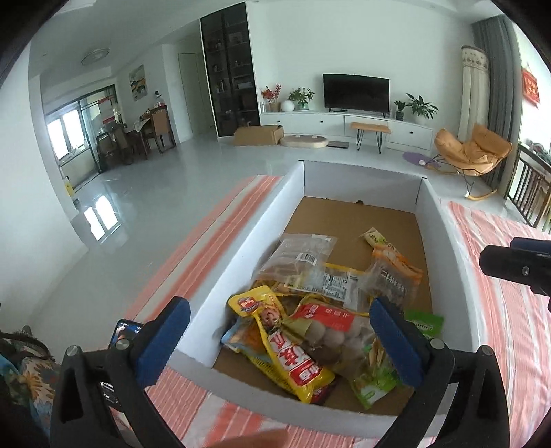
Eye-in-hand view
Need depth of pixel (438, 265) from the camera. Answer in a sentence.
Answer:
Pixel (438, 265) appears at a camera distance of 0.27 metres.
Which is further off, pixel (371, 392) or pixel (232, 92)? Answer in a sentence.
Answer:
Comparing how far pixel (371, 392) and pixel (232, 92) are from the camera, the farther is pixel (232, 92).
Would pixel (268, 169) be more than 4 metres from the camera in this shot?
Answer:
No
Determine the distance from pixel (199, 173) to pixel (232, 92). Answer in a sentence.
Answer:
The actual distance between pixel (199, 173) and pixel (232, 92) is close to 1.49 metres.
Pixel (294, 138) nearer to the lens than pixel (123, 203)?
Answer:
No
If I'm looking through this camera, how far away is pixel (199, 173)? Answer in a sentence.
Answer:
The z-distance from the camera to pixel (199, 173) is 2.27 metres.
Checking: how far is pixel (438, 265) from pixel (371, 392)? Answer in a sentence.
Answer:
The estimated distance from pixel (371, 392) to pixel (438, 265) is 0.22 metres.
Between pixel (268, 169) and pixel (294, 138), how far is it? Answer in a sentence.
Answer:
The direct distance between pixel (294, 138) and pixel (268, 169) works out to 0.85 metres.
